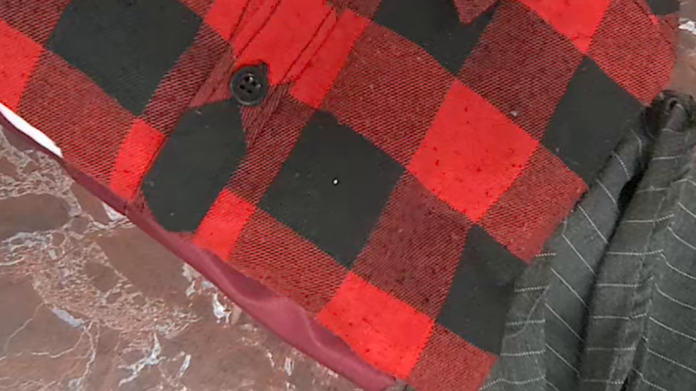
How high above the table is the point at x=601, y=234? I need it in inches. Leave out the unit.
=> 1.5
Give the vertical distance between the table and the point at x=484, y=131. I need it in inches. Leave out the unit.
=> 2.3
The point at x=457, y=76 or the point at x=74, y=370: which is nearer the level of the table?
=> point at x=74, y=370
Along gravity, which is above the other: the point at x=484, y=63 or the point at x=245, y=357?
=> point at x=484, y=63
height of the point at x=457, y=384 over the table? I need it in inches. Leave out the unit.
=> 2.0
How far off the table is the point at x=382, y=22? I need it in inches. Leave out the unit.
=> 2.5
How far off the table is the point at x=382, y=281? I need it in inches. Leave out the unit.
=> 2.3
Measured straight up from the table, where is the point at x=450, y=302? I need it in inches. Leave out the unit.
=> 2.0
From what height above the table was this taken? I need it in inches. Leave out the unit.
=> 10.8
